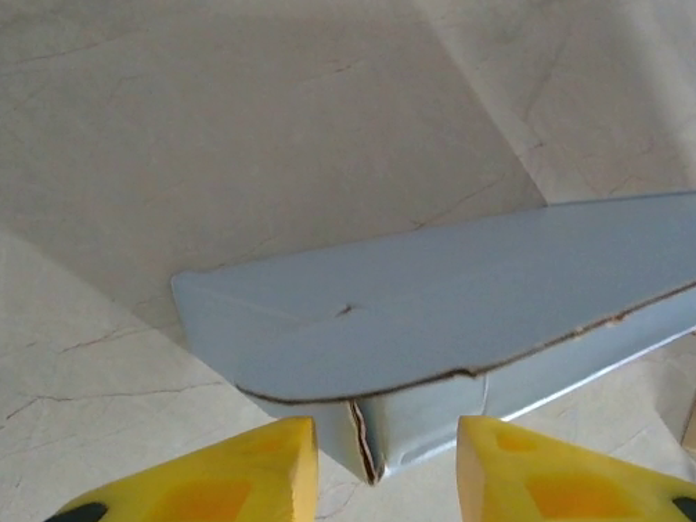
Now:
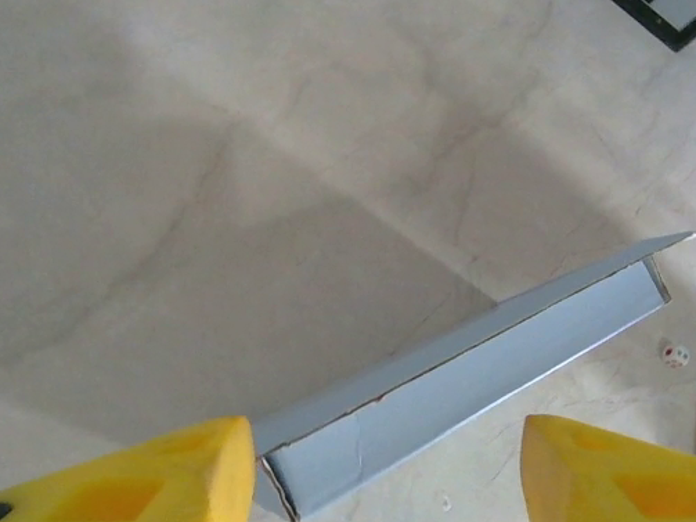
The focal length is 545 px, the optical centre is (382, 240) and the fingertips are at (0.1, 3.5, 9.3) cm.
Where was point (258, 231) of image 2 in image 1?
[298, 7]
